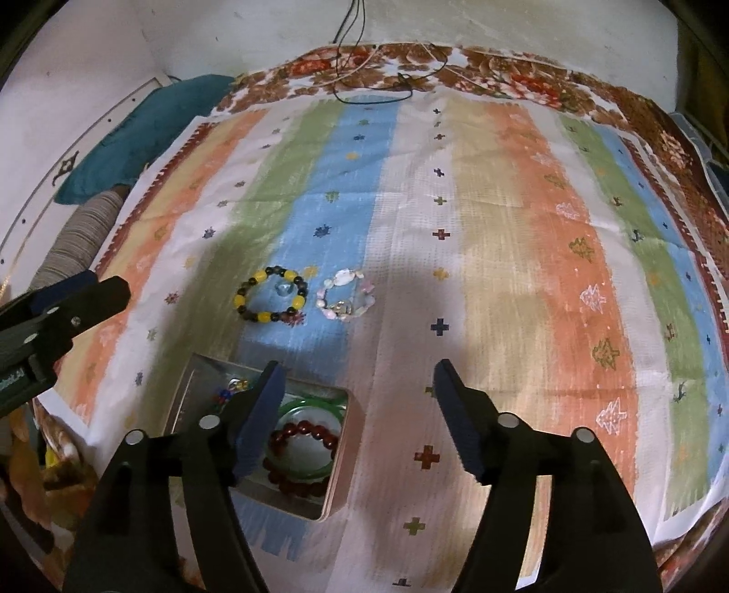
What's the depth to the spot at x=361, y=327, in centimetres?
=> ~26.1 centimetres
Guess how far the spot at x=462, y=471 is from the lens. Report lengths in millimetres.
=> ~178 millimetres
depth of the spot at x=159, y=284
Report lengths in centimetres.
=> ~32.6 centimetres
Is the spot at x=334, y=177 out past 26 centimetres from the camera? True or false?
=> True
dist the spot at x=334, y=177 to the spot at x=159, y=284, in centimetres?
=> ~30.2 centimetres
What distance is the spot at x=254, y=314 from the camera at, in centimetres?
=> ~27.9 centimetres
